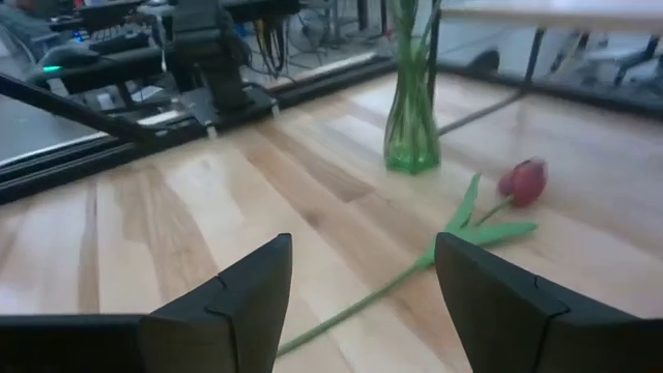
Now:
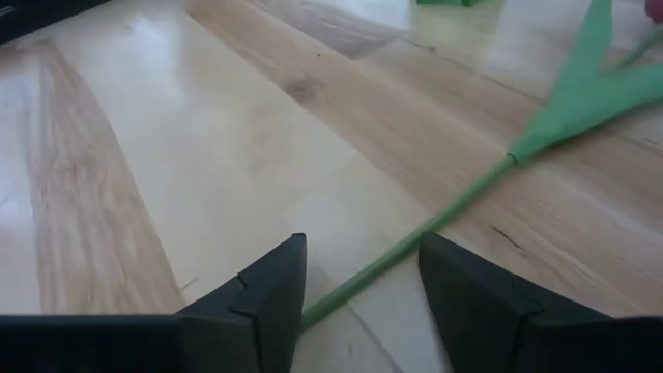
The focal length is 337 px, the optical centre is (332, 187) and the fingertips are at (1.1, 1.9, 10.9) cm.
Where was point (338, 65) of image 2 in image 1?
[334, 205]
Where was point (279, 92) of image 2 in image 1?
[299, 218]
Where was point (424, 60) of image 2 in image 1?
[383, 207]
